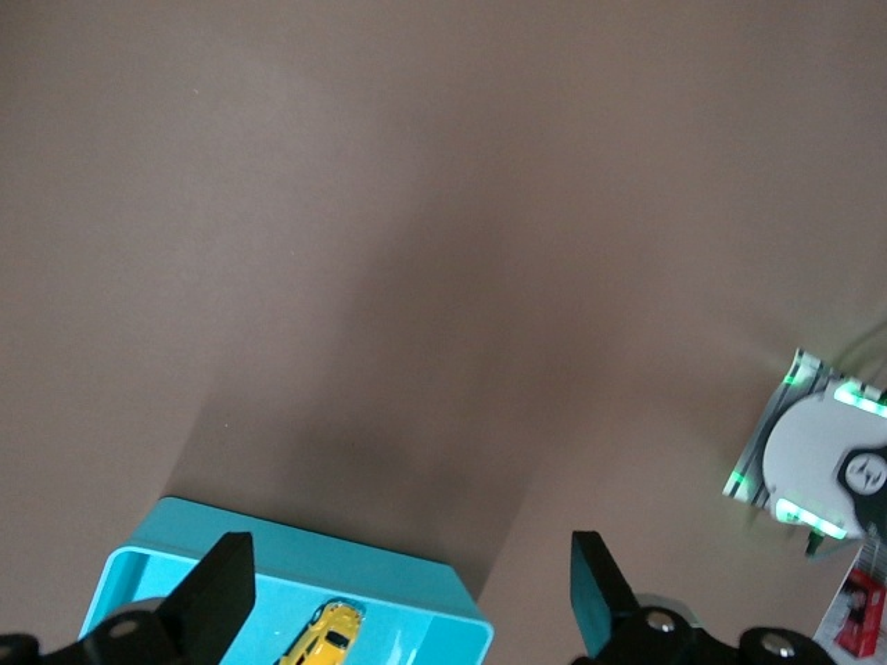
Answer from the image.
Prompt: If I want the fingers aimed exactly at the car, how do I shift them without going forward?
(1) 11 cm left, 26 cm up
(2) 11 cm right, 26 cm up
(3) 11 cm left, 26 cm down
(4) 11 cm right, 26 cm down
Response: 3

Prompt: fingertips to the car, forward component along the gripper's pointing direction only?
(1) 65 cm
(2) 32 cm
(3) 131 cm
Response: 2

